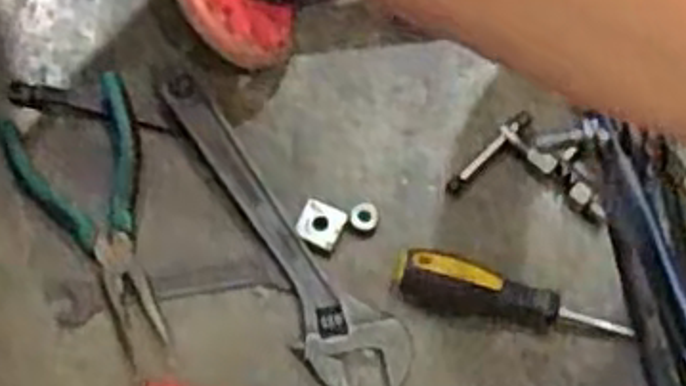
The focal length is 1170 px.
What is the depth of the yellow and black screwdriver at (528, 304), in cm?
73.9
